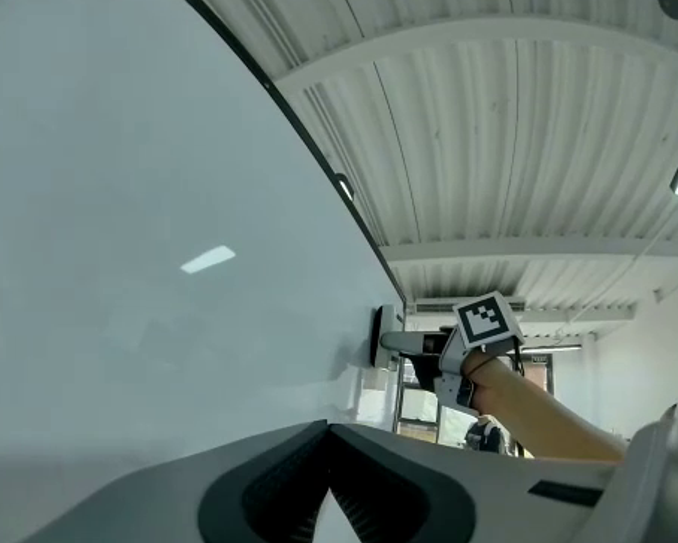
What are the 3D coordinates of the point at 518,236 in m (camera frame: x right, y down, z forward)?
(1.735, -0.387, 1.890)

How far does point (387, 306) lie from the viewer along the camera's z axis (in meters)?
0.394

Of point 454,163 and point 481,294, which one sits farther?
point 481,294

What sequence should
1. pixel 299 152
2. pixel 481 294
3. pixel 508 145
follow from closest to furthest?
pixel 299 152 < pixel 508 145 < pixel 481 294

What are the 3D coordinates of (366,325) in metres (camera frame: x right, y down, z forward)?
(0.048, 0.093, 0.380)

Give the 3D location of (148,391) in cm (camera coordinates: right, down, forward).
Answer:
(-11.2, 6.7, 9.6)

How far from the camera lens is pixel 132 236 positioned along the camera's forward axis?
0.104 meters

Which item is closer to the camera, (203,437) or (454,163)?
(203,437)

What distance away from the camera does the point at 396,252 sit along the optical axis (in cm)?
235.8

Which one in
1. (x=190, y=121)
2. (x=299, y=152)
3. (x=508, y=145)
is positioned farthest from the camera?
(x=508, y=145)

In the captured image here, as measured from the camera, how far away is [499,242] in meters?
1.950

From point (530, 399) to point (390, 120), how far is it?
5.205 ft

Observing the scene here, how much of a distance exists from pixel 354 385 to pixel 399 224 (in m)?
2.008

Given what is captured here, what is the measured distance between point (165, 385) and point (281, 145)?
248 mm

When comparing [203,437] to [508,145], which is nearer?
[203,437]

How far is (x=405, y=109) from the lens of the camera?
1.238 m

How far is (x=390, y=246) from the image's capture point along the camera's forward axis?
242.1cm

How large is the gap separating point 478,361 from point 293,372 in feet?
0.725

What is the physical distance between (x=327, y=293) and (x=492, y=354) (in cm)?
22.6

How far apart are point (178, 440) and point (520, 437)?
0.338 metres

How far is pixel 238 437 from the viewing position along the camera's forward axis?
5.47 inches

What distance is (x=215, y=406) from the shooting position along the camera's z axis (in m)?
0.131

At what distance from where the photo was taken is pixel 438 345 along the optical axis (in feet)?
0.951
